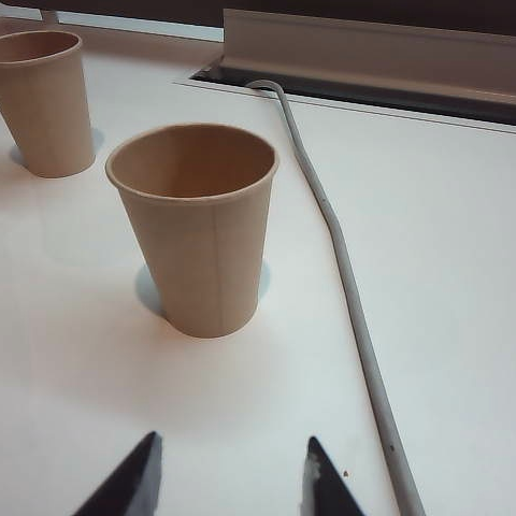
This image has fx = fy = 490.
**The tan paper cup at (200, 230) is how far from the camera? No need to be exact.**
21 cm

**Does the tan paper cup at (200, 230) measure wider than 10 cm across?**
no

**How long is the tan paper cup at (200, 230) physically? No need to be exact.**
11 cm

